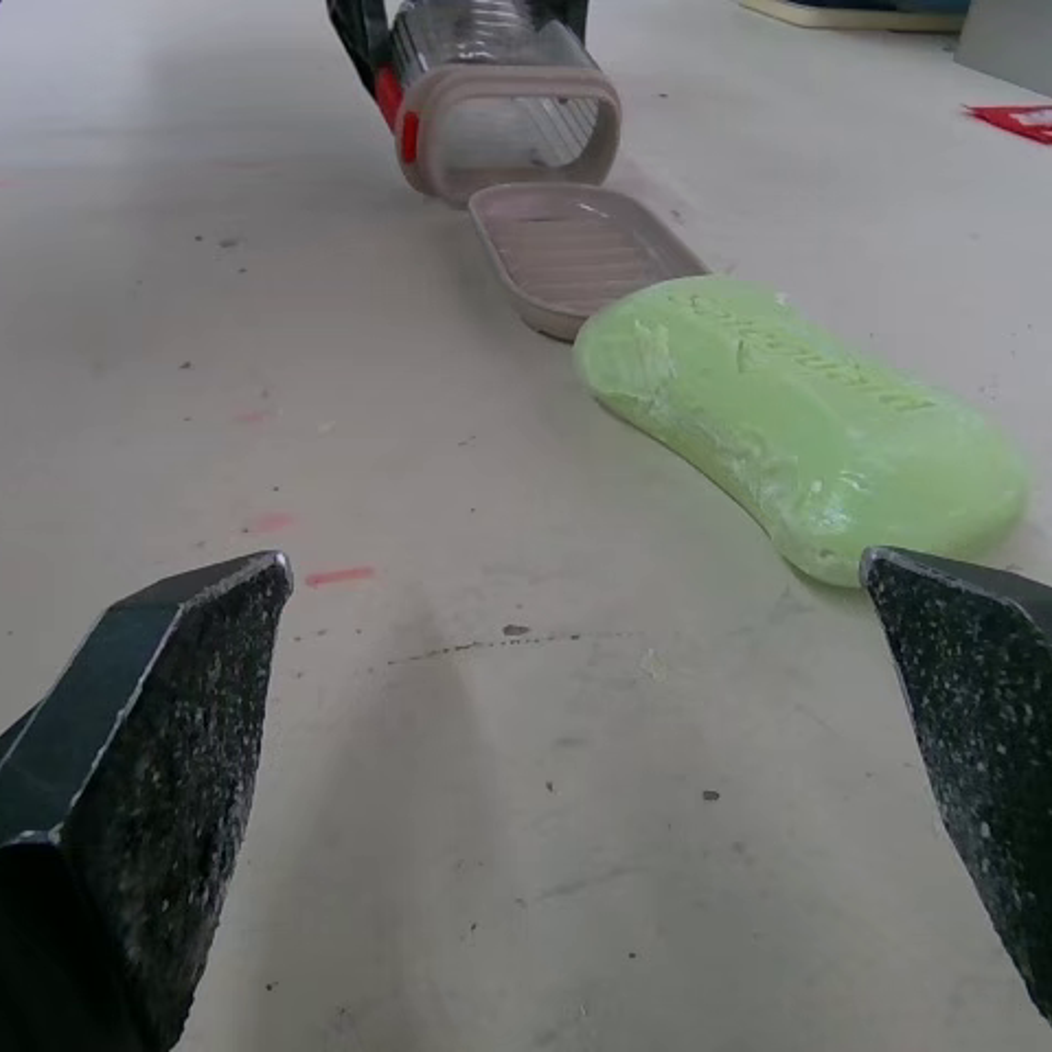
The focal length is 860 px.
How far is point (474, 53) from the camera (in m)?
0.260
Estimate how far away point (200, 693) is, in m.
0.076
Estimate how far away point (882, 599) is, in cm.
10.4
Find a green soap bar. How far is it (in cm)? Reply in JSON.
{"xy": [840, 454], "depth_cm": 14.5}
